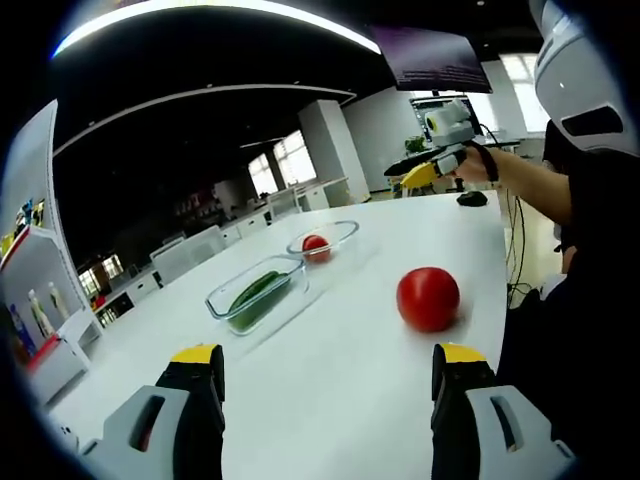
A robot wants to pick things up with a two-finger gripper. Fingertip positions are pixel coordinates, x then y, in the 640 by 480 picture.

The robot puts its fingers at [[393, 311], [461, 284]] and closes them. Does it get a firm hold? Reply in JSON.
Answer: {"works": true}

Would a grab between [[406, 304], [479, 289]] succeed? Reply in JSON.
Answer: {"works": false, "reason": "slips"}

